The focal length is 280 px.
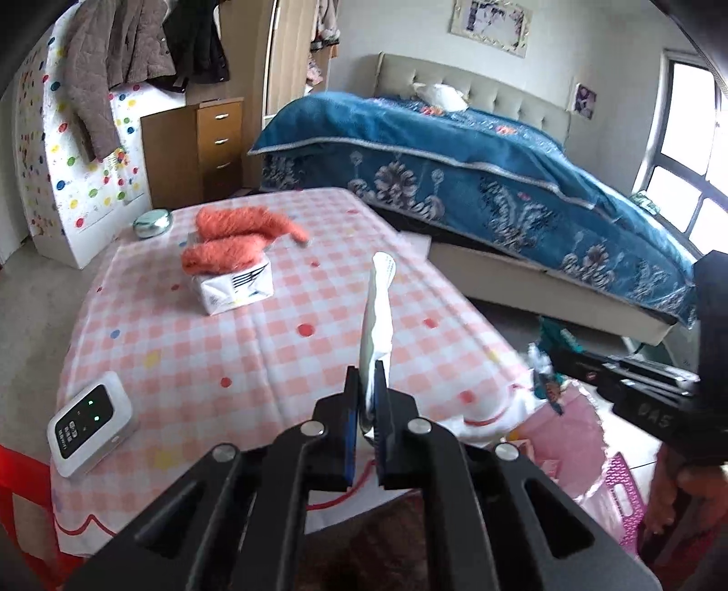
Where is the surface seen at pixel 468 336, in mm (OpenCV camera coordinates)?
(100, 28, 250)

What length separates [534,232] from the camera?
0.570m

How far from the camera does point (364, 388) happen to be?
0.328 ft

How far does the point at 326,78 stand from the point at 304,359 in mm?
2534

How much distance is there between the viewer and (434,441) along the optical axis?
0.067 metres

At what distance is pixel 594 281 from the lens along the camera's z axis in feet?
1.988

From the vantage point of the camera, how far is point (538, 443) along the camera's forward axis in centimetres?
46.2

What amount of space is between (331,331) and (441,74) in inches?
97.85

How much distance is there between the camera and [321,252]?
32.1cm

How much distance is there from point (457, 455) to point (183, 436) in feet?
0.567

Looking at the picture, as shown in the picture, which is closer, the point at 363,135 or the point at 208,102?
the point at 363,135

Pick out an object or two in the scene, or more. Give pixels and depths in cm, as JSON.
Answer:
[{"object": "bed", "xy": [478, 168], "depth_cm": 50.0}, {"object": "tissue box", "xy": [234, 286], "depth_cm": 21.9}, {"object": "pink checked table", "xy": [254, 327], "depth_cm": 22.5}, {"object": "white snack bag", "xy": [377, 313], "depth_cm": 11.0}, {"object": "small round tin", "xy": [152, 222], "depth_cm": 30.2}]

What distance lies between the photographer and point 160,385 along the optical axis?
0.166 meters

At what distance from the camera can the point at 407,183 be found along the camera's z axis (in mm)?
566

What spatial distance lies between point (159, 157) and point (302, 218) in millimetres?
1337

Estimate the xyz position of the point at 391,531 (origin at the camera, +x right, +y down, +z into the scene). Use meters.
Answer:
(0.019, 0.149, 0.142)

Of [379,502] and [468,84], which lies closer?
[379,502]

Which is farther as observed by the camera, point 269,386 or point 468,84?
point 468,84
